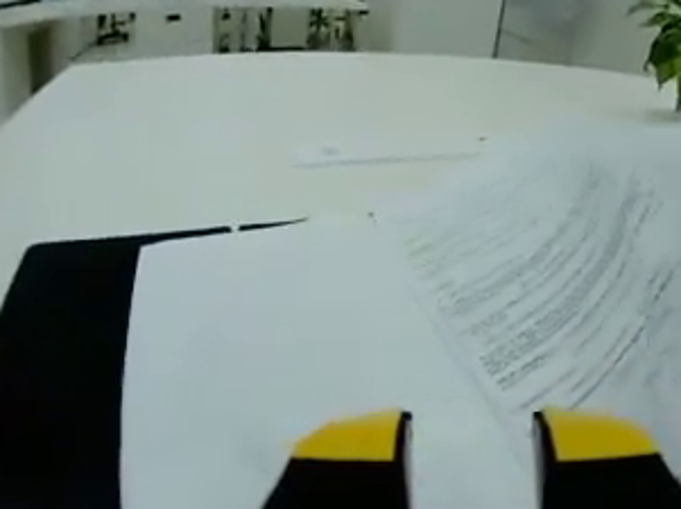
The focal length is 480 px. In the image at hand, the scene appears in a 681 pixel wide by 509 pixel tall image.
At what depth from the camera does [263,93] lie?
0.695 m

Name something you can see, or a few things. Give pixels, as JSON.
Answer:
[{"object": "raised page", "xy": [616, 265]}]

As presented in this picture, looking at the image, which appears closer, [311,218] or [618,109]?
[311,218]

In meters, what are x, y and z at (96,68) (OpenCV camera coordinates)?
(-0.527, -0.344, 0.836)

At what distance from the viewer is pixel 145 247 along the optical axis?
1.134ft

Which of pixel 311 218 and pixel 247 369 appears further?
pixel 311 218

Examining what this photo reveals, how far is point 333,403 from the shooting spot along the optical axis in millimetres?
231

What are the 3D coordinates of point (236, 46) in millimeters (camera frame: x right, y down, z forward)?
(-1147, -2013, 4419)

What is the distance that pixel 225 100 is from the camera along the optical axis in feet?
2.174

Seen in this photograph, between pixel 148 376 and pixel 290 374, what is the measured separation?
3.21 inches

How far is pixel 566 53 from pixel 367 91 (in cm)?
290.7

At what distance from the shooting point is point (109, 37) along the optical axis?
16.280 ft

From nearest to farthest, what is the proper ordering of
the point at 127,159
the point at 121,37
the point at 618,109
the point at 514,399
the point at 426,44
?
the point at 514,399 → the point at 127,159 → the point at 618,109 → the point at 426,44 → the point at 121,37

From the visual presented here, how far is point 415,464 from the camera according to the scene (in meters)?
0.198

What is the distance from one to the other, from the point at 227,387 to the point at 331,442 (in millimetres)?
150

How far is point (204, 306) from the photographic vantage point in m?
0.293

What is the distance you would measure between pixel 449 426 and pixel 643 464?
155 millimetres

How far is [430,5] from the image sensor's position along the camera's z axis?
2.523m
